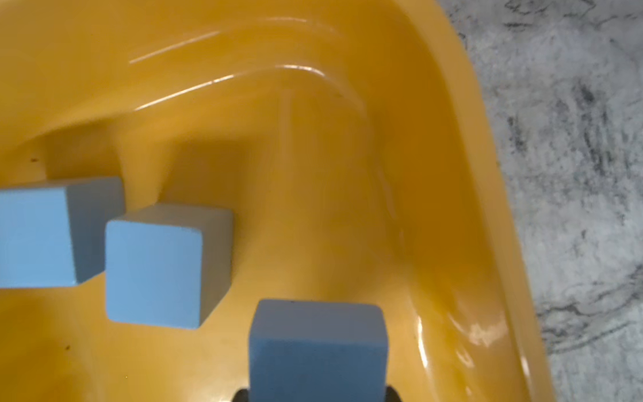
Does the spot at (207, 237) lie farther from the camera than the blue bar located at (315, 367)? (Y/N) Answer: Y
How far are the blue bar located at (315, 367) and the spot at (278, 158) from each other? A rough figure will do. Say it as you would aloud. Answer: eight centimetres
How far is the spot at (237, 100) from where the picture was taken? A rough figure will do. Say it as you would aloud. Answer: fourteen centimetres
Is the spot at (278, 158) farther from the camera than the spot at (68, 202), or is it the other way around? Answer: the spot at (278, 158)
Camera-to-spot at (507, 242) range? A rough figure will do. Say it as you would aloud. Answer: eight centimetres
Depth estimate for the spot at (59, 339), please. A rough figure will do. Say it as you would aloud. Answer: fifteen centimetres
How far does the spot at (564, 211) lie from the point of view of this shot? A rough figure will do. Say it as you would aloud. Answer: fourteen centimetres
